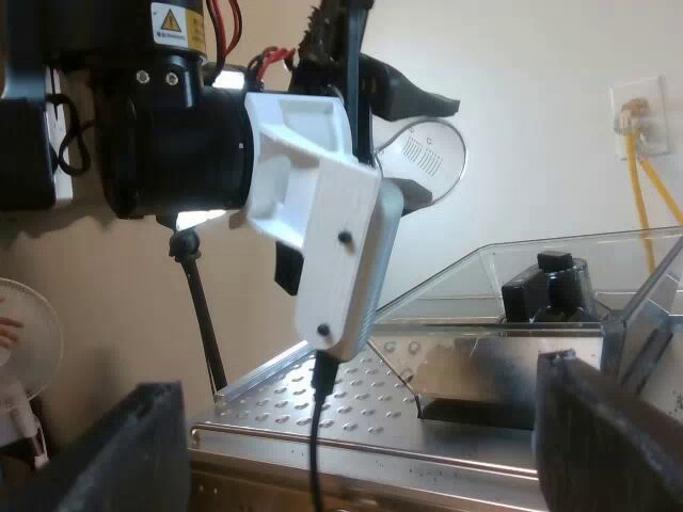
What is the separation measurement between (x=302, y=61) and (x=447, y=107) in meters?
0.082

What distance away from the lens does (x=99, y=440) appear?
3.39 inches

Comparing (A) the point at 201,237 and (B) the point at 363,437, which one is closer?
(B) the point at 363,437

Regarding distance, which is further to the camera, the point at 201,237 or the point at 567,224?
the point at 201,237

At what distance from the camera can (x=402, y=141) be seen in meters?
0.343

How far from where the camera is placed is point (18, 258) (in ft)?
7.493

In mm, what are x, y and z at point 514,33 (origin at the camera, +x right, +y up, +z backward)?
(259, 372, -1039)

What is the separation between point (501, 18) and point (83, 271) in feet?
5.033

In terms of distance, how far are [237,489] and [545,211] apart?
0.849m

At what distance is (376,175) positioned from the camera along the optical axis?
9.79 inches

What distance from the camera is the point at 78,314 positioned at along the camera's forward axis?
215.0cm

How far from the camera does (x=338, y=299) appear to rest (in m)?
0.268

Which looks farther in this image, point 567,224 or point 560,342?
point 567,224

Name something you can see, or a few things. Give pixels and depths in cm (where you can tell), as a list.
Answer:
- white fan (21, 341)
- white wall socket (638, 112): 96.5 cm
- hopper (555, 256): 37.1 cm
- glass (441, 159)

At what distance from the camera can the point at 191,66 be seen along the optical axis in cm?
26.7

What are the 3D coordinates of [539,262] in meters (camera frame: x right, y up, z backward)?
(0.108, 0.003, -0.373)

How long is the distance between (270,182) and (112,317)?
1896 millimetres

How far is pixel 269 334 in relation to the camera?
1.574 m
